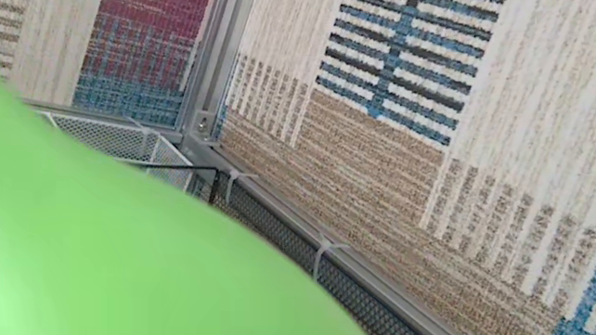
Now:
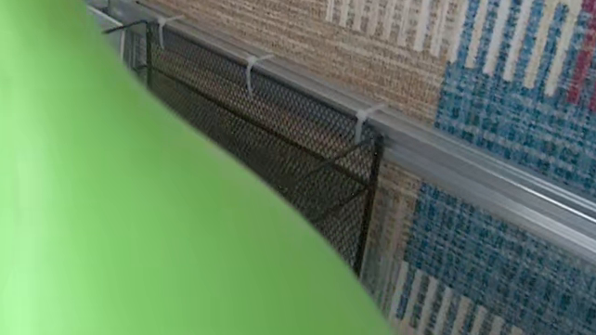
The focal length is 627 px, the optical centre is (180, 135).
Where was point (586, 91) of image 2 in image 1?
out of view
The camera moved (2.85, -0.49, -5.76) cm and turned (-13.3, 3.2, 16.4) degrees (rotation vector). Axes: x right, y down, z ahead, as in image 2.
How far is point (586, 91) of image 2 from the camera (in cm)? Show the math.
Same point in image 1: out of view, so can't triangulate
Depth by eye ≈ 43.7 cm
